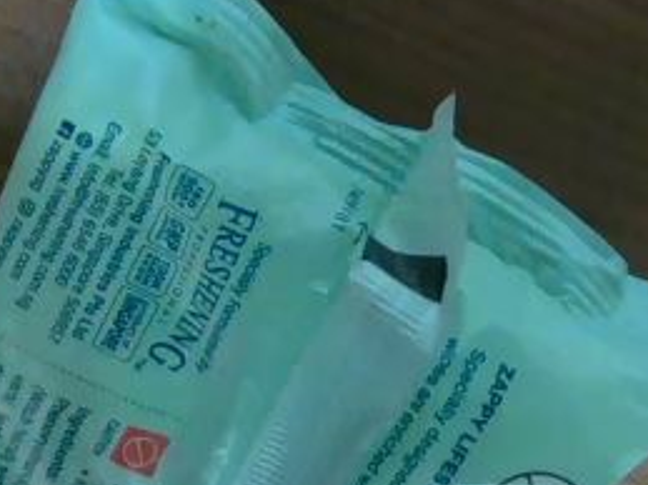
Q: Depth estimate for the surface at <248, 303>, please.
A. 16 cm
B. 29 cm
C. 52 cm
D. 9 cm
A: D.
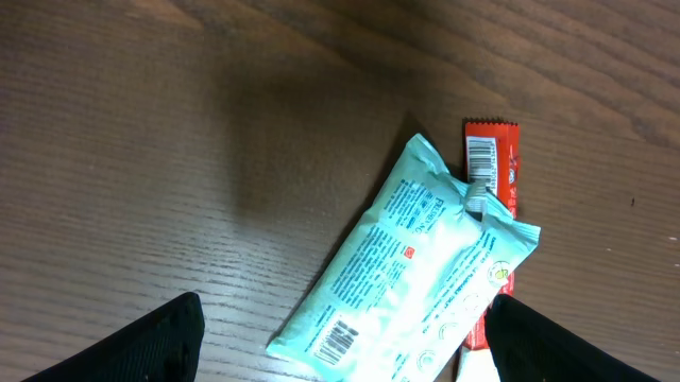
Q: Depth estimate for the surface at <540, 159>, please.
A. 57 cm
B. 98 cm
C. 19 cm
D. 33 cm
A: C.
